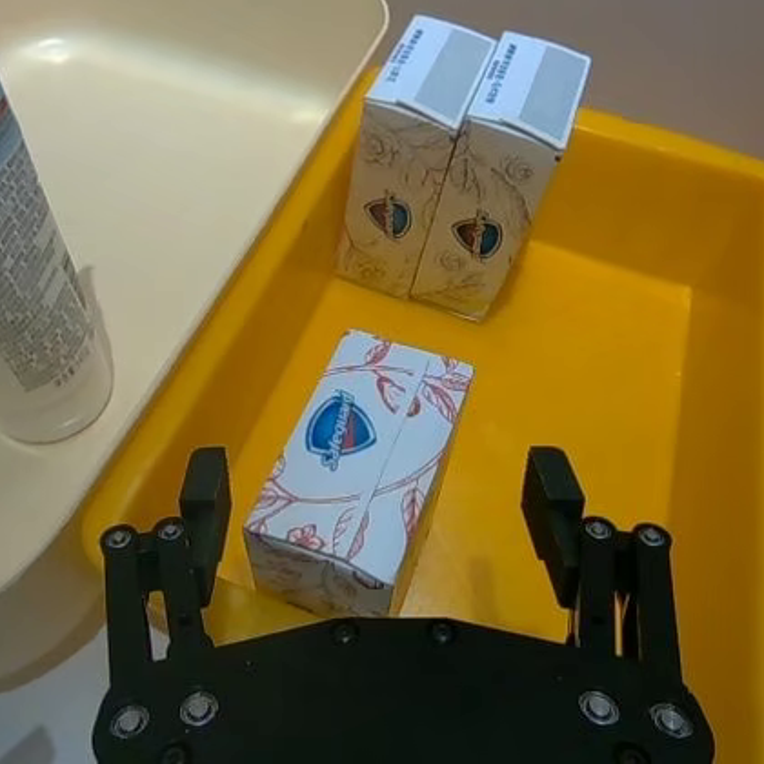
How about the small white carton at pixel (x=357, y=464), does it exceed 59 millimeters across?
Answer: no
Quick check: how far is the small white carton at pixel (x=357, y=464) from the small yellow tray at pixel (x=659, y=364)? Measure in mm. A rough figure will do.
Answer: 200
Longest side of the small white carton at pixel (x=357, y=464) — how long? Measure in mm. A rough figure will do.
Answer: 69
